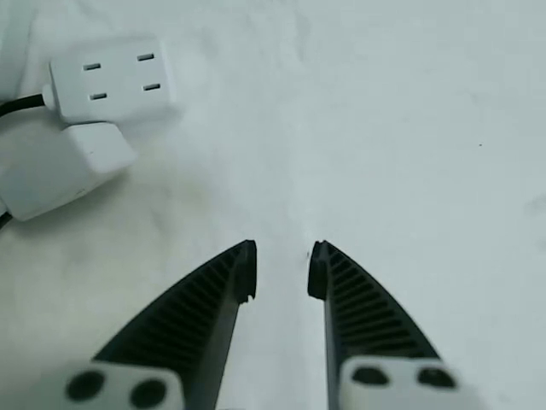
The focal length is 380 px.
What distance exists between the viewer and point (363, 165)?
191 millimetres

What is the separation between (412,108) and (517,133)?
0.189 ft

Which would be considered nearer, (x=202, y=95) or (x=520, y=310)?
(x=202, y=95)

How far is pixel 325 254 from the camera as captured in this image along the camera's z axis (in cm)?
12.7

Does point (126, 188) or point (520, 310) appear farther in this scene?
point (520, 310)

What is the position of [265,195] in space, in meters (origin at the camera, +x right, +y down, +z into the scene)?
(-0.008, -0.005, 0.188)

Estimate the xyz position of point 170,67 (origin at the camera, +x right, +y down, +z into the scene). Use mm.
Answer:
(-47, -59, 165)

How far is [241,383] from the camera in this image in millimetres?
198

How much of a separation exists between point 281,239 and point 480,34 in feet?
0.461

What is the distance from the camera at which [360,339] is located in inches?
3.52

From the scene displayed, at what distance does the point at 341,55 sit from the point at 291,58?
2.4cm

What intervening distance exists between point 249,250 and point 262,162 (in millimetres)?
65

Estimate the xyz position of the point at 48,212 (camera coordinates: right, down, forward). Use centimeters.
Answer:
(-10.8, 0.3, 17.9)

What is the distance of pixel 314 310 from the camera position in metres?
0.197

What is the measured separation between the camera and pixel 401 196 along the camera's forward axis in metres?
0.195

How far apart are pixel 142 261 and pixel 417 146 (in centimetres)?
14.6

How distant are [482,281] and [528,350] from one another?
5.1 centimetres

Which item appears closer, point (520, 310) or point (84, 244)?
point (84, 244)

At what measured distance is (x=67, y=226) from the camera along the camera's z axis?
18.0cm

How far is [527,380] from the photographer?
0.706 feet

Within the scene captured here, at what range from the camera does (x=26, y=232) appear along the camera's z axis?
17.8cm
